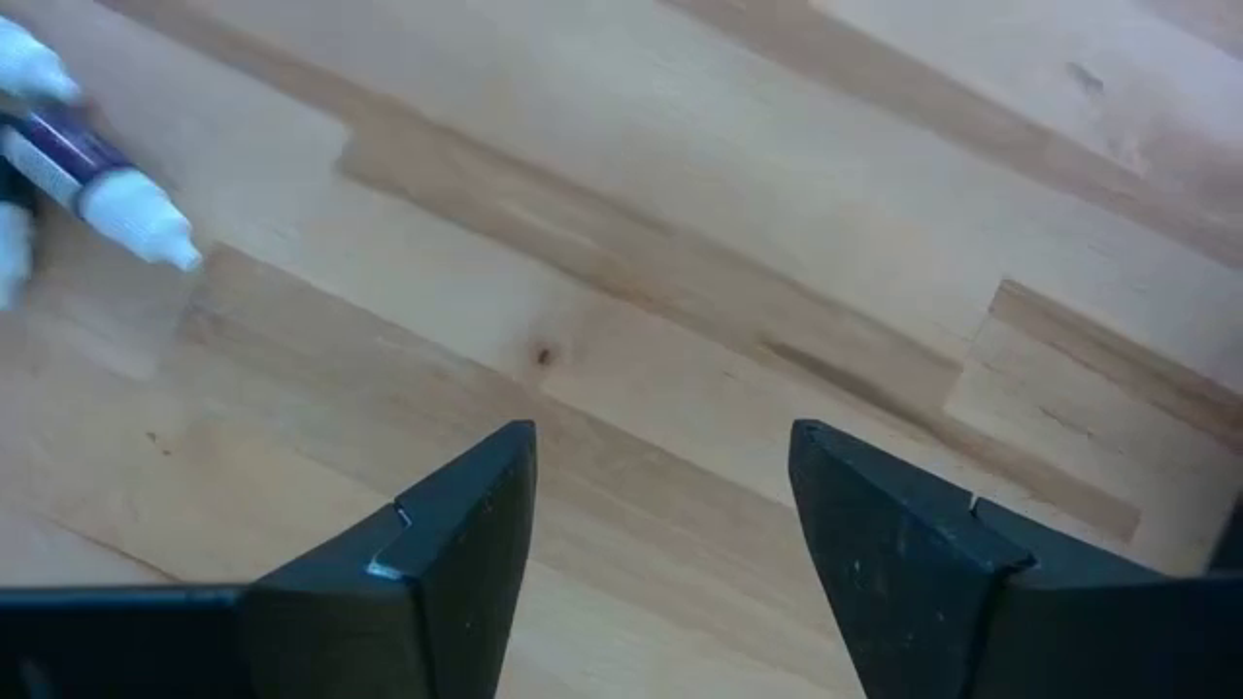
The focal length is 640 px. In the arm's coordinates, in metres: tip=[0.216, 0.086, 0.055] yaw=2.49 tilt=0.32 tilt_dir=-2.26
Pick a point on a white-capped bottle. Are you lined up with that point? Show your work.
White-capped bottle: at (35, 78)
Going straight down, the gripper lands at: (654, 404)
Error right in the picture ≈ -0.152 m
Error up in the picture ≈ 0.083 m
Picture right, in the arm's axes = (cos(yaw), sin(yaw)) = (cos(2.49), sin(2.49)) = (-0.795, 0.606)
Picture up, in the arm's axes = (-sin(yaw), cos(yaw)) = (-0.606, -0.795)
Move = error right × picture right + error up × picture up = -0.152 × (-0.795, 0.606) + 0.083 × (-0.606, -0.795) = (0.071, -0.158) m
Target = tip + move = (0.216, 0.086) + (0.071, -0.158) = (0.287, -0.072) m
Distance to move = √(0.071² + (-0.158)²) = 0.173 m
Lined up (within 0.02 m)? 0.173 ≥ 0.02, so no
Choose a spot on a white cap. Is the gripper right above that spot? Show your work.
White cap: at (127, 206)
Going straight down, the gripper lands at: (654, 404)
Error right in the picture ≈ -0.131 m
Error up in the picture ≈ 0.052 m
Picture right, in the arm's axes = (cos(yaw), sin(yaw)) = (cos(2.49), sin(2.49)) = (-0.795, 0.606)
Picture up, in the arm's axes = (-sin(yaw), cos(yaw)) = (-0.606, -0.795)
Move = error right × picture right + error up × picture up = -0.131 × (-0.795, 0.606) + 0.052 × (-0.606, -0.795) = (0.073, -0.121) m
Target = tip + move = (0.216, 0.086) + (0.073, -0.121) = (0.289, -0.035) m
Distance to move = √(0.073² + (-0.121)²) = 0.141 m
Lined up (within 0.02 m)? 0.141 ≥ 0.02, so no
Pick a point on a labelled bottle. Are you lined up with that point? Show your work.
Labelled bottle: at (59, 152)
Going straight down, the gripper lands at: (654, 404)
Error right in the picture ≈ -0.145 m
Error up in the picture ≈ 0.064 m
Picture right, in the arm's axes = (cos(yaw), sin(yaw)) = (cos(2.49), sin(2.49)) = (-0.795, 0.606)
Picture up, in the arm's axes = (-sin(yaw), cos(yaw)) = (-0.606, -0.795)
Move = error right × picture right + error up × picture up = -0.145 × (-0.795, 0.606) + 0.064 × (-0.606, -0.795) = (0.076, -0.139) m
Target = tip + move = (0.216, 0.086) + (0.076, -0.139) = (0.292, -0.053) m
Distance to move = √(0.076² + (-0.139)²) = 0.158 m
Lined up (within 0.02 m)? 0.158 ≥ 0.02, so no
